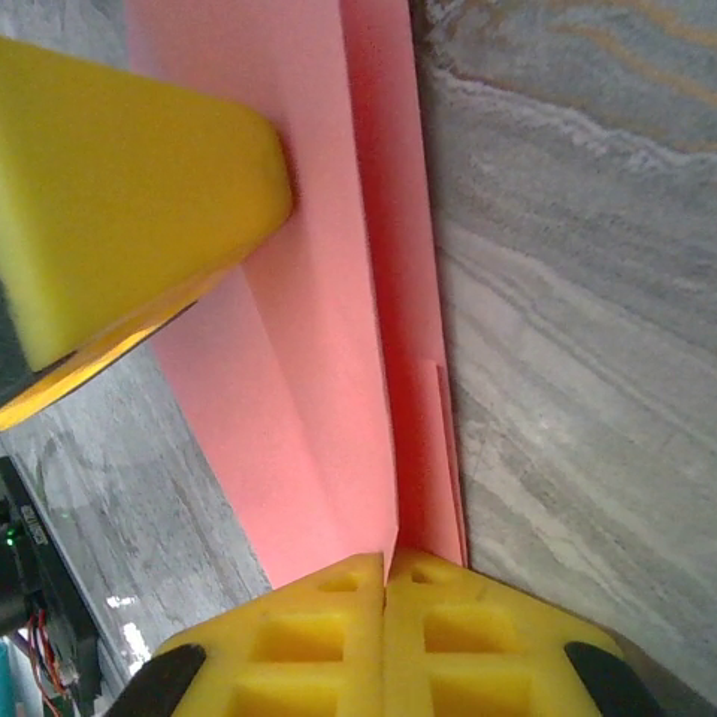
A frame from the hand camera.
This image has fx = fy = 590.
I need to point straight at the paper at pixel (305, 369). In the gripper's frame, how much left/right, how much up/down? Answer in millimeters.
Left by 14 millimeters, up by 26 millimeters.
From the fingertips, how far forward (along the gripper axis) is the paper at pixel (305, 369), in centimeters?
Roughly 2.3 centimeters.
